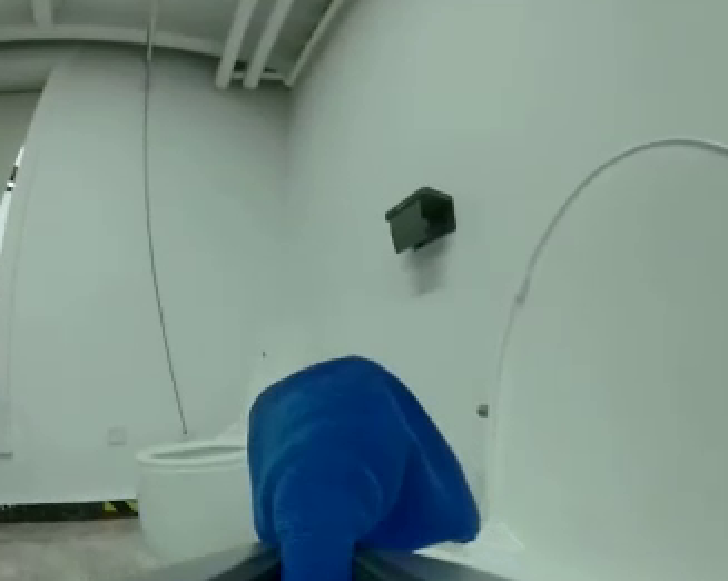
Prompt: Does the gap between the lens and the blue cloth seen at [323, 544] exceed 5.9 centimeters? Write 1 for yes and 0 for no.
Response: 1

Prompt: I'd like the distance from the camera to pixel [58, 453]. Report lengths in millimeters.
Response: 1038

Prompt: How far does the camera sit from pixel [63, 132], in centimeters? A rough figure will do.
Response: 146

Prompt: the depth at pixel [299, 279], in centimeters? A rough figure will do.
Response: 176

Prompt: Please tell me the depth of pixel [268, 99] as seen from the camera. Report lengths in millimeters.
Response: 2179

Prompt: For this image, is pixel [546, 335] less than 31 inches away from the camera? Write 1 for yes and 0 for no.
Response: 1

